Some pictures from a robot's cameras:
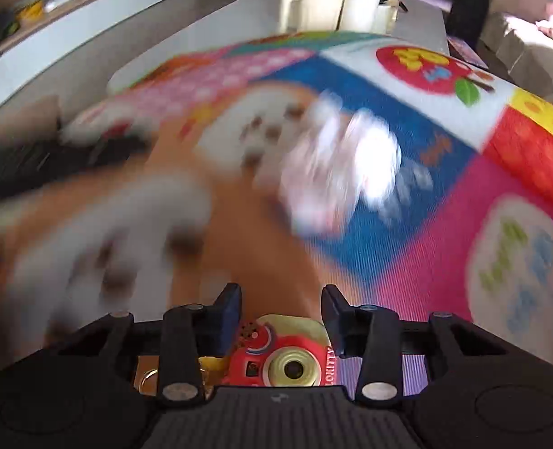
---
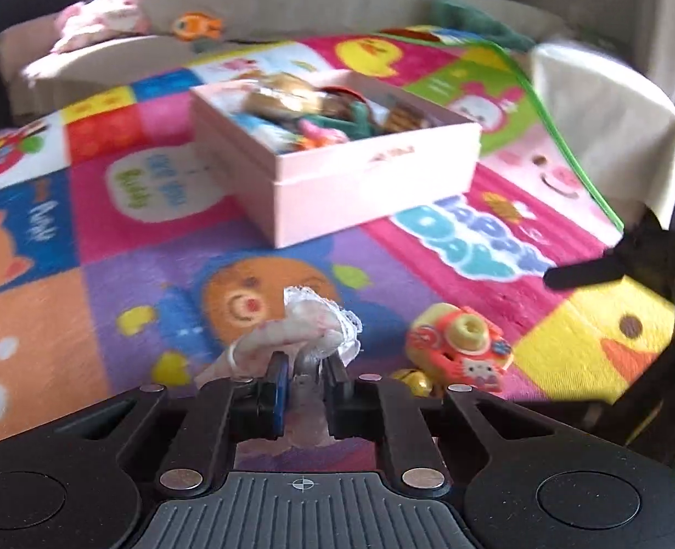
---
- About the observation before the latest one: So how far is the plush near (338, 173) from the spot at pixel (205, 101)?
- ~13.7 cm.
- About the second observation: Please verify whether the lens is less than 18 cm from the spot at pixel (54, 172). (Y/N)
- N.
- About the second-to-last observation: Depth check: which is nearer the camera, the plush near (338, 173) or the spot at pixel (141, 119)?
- The plush near (338, 173).
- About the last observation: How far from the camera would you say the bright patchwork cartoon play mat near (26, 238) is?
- ~25.9 cm.
